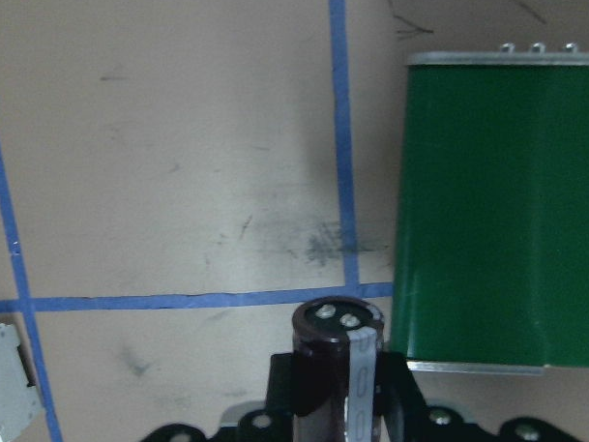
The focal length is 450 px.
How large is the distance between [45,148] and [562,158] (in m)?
0.314

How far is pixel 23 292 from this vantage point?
1.100 feet

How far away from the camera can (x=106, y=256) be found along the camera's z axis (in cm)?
32.2

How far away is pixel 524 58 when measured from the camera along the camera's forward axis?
20.0 cm

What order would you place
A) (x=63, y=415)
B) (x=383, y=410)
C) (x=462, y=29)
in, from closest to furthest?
(x=383, y=410), (x=462, y=29), (x=63, y=415)

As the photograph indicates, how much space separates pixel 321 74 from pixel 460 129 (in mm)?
104

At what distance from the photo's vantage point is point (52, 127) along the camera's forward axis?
0.305 meters

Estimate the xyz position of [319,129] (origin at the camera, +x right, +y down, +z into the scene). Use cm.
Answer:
(1.6, -5.9, 28.7)

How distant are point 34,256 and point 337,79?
0.816 ft

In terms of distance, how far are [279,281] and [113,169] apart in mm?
137

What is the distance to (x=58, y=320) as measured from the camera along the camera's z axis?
1.108 feet

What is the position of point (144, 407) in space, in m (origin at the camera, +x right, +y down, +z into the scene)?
(-0.115, 0.144, 0.347)

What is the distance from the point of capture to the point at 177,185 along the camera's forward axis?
12.00 inches

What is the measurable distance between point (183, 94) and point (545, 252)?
0.758 feet

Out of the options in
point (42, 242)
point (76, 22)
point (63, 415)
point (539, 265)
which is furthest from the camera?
point (63, 415)

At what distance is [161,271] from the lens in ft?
1.051

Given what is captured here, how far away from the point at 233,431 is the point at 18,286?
0.288m

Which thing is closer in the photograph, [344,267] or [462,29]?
[462,29]

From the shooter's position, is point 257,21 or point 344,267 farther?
point 344,267

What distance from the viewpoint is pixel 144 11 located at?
0.924ft

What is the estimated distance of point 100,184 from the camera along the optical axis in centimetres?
31.0

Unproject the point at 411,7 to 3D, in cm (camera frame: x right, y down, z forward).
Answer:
(7.0, -12.8, 26.5)
